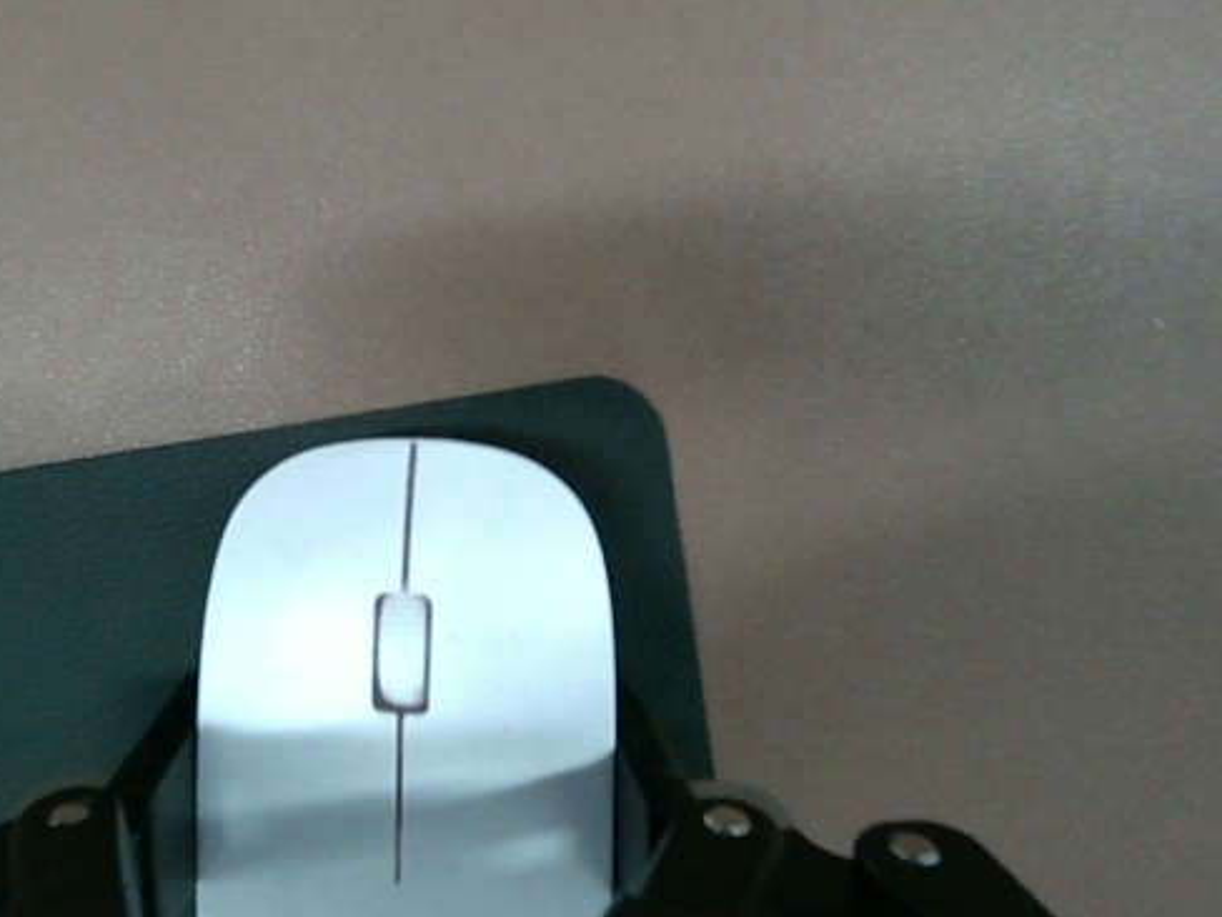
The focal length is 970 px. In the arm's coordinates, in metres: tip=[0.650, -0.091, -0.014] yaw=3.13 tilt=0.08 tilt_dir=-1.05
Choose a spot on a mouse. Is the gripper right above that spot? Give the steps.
Mouse: pixel (409, 690)
Going straight down, the gripper lands at: (410, 756)
Gap right in the image ≈ 0.004 m
Gap up in the image ≈ 0.023 m
Image right, in the arm's axes = (cos(yaw), sin(yaw)) = (cos(3.13), sin(3.13)) = (-1.000, 0.012)
Image up, in the arm's axes = (-sin(yaw), cos(yaw)) = (-0.012, -1.000)
Move = gap right × image right + gap up × image up = 0.004 × (-1.000, 0.012) + 0.023 × (-0.012, -1.000) = (-0.004, -0.023) m
New position = tip + move = (0.650, -0.091) + (-0.004, -0.023) = (0.646, -0.114) m
Length of the move = √((-0.004)² + (-0.023)²) = 0.023 m
Lined up (within 0.02 m)? 0.023 ≥ 0.02, so no
